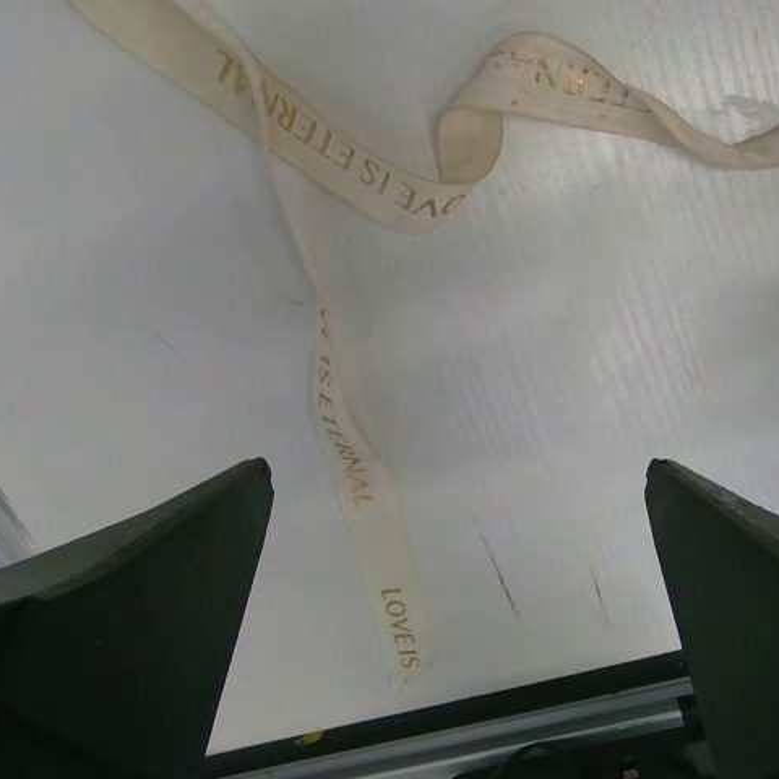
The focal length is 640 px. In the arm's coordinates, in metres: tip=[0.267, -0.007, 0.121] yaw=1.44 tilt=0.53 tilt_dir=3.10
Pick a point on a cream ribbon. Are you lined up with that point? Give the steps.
Cream ribbon: pixel (536, 77)
Spot straight below the gripper: (471, 346)
Gap right in the picture: about 0.021 m
Gap up in the picture: about 0.096 m
Picture right, in the arm's axes = (cos(yaw), sin(yaw)) = (cos(1.44), sin(1.44)) = (0.130, 0.991)
Picture up, in the arm's axes = (-sin(yaw), cos(yaw)) = (-0.991, 0.130)
Move = gap right * picture right + gap up * picture up = 0.021 * (0.130, 0.991) + 0.096 * (-0.991, 0.130) = (-0.092, 0.033) m
Target = tip + move = (0.267, -0.007) + (-0.092, 0.033) = (0.175, 0.026) m
Length of the move = sqrt((-0.092)^2 + 0.033^2) = 0.098 m
Lined up (within 0.02 m)? 0.098 >= 0.02, so no
